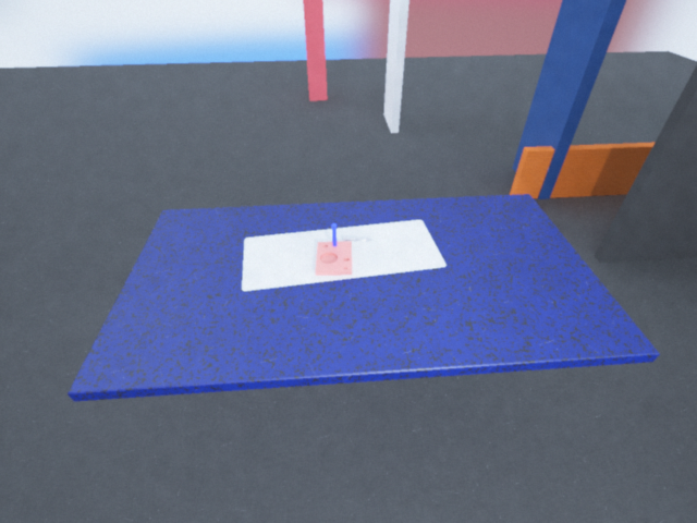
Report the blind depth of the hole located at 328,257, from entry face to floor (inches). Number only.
0.4

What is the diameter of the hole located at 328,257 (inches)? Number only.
1.7

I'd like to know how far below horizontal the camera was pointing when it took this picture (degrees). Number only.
41

